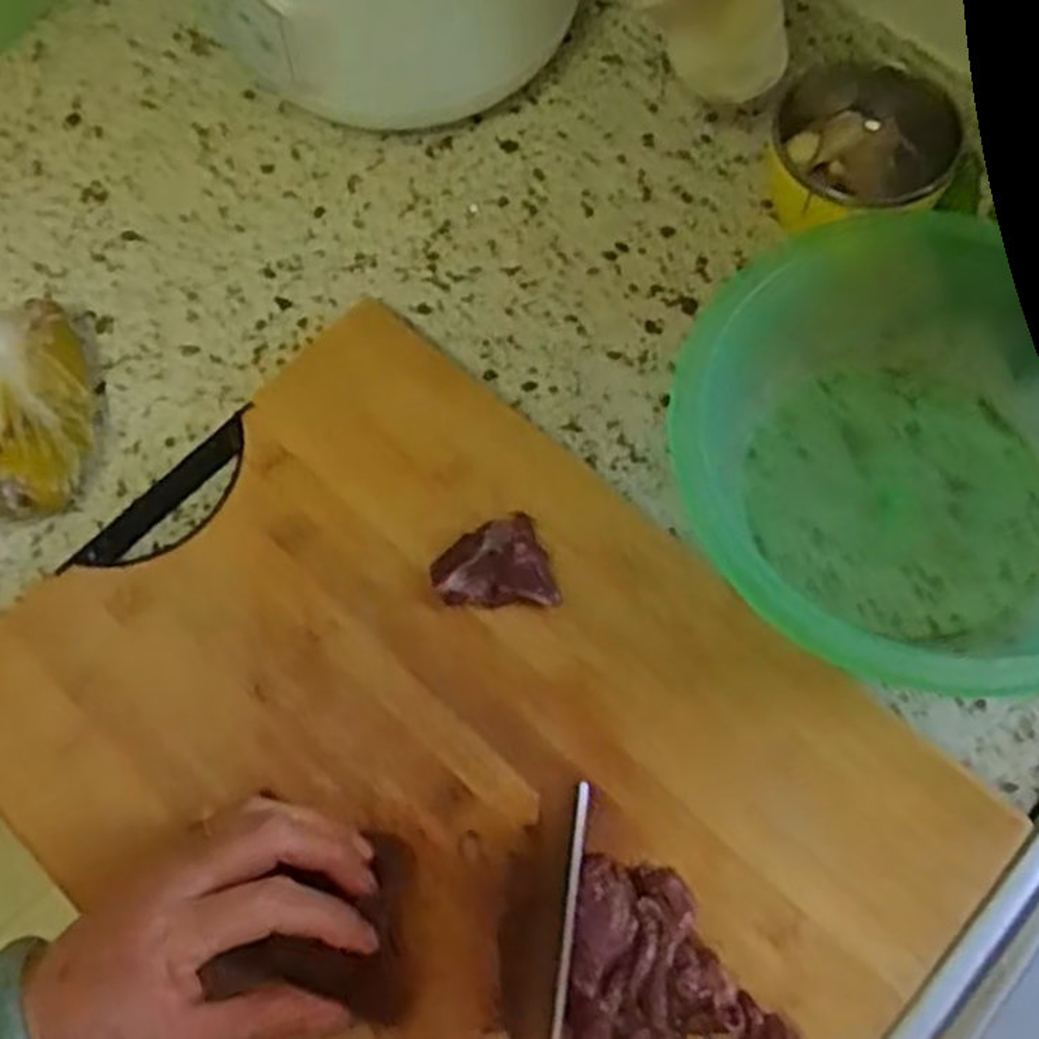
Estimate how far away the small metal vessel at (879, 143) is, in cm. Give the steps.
Edges: (772, 135), (963, 135)
True size ≈ 10.4 cm
Apparent size = 963 − 772 = 191 px
Focal length ≈ 1040 px
Depth = focal length × true size / apparent size = 1040 × 10.4 / 191 = 56.6 cm
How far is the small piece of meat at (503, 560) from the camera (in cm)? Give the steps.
Edges: (429, 570), (554, 571)
True size ≈ 5.6 cm
Apparent size = √((554 − 429)² + (571 − 570)²) = 125 px
Depth = focal length × true size / apparent size = 1040 × 5.6 / 125 = 46.6 cm
